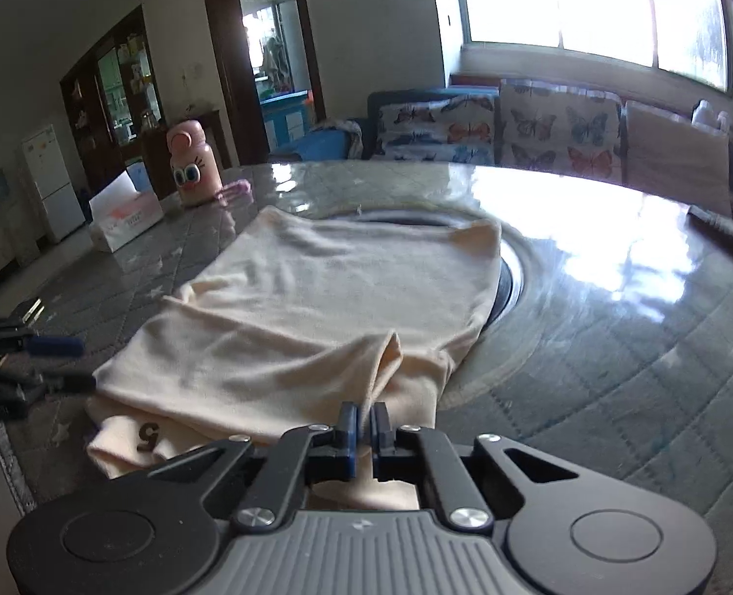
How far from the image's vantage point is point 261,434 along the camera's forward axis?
0.528ft

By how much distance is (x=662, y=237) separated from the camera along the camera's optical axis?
0.337 m

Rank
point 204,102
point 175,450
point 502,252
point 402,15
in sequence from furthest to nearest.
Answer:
point 204,102
point 402,15
point 502,252
point 175,450

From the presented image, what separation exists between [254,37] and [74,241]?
3.073 m

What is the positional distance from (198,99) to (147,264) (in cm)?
277.9

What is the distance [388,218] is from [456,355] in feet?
0.813

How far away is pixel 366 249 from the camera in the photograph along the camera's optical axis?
1.194 ft

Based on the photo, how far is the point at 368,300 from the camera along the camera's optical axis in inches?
11.62

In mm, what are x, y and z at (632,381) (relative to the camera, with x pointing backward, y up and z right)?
(-188, -52, 176)

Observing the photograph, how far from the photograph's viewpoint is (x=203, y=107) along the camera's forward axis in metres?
2.457

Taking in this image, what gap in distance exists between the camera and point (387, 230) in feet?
1.286

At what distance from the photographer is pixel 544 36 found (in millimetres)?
1832

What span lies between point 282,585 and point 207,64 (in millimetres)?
3126

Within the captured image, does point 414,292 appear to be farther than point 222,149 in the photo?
No

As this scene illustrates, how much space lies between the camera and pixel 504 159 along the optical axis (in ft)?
5.190

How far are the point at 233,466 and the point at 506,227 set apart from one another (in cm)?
37.7

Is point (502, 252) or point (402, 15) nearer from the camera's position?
point (502, 252)

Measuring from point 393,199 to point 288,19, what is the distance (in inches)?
169.98

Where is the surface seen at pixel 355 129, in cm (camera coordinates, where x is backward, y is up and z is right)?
(-172.5, 86.8, -5.6)

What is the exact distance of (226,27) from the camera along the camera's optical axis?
6.683 ft

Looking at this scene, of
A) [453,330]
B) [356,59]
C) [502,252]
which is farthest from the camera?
[356,59]

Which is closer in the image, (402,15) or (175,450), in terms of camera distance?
(175,450)

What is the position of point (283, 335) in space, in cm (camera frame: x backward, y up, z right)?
(-24.3, -2.6, -5.7)
